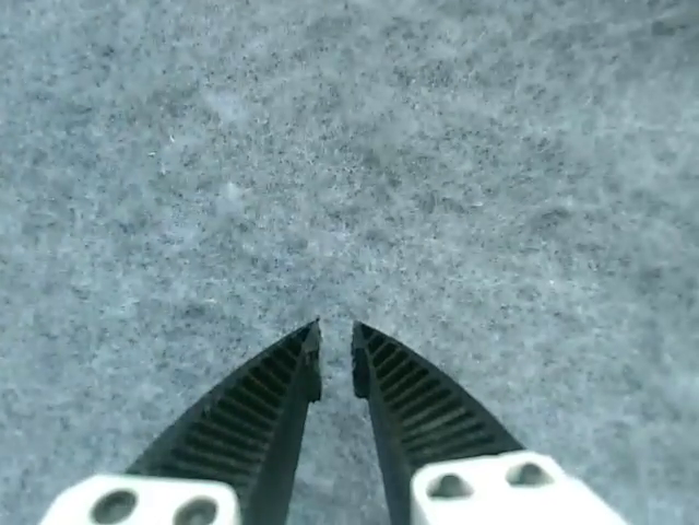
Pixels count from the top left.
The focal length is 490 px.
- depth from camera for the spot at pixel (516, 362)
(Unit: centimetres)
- 12.9 cm
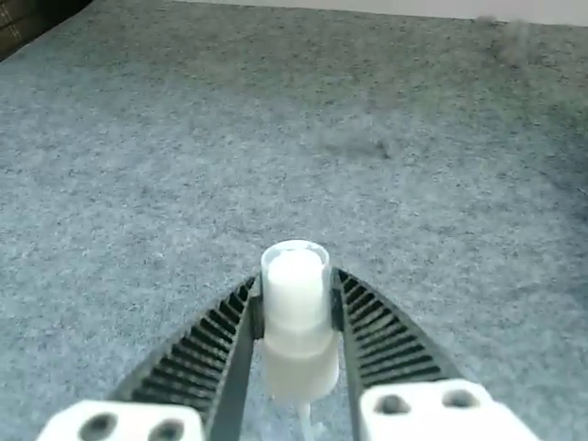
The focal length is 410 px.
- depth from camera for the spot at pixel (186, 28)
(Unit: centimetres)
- 42.4 cm
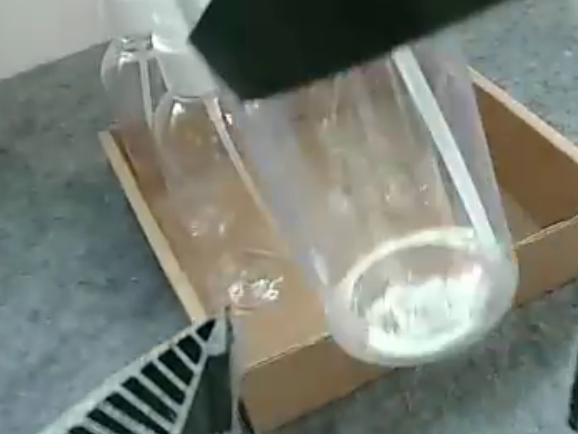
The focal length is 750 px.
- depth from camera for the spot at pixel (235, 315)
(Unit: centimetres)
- 29.7 cm
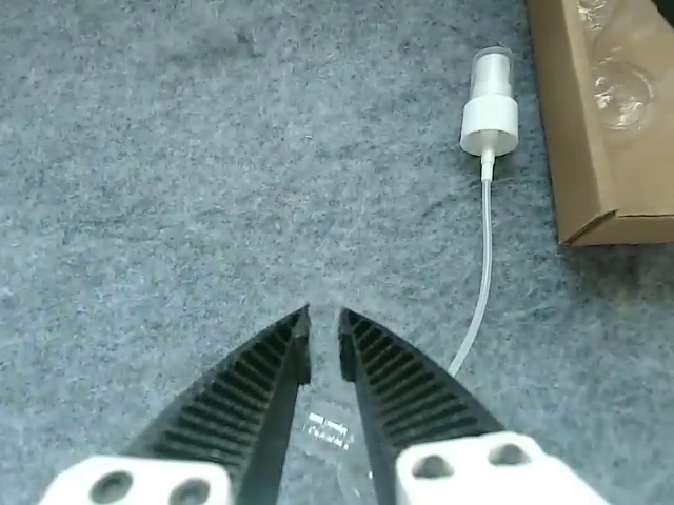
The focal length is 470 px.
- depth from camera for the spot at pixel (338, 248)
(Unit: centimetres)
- 20.2 cm
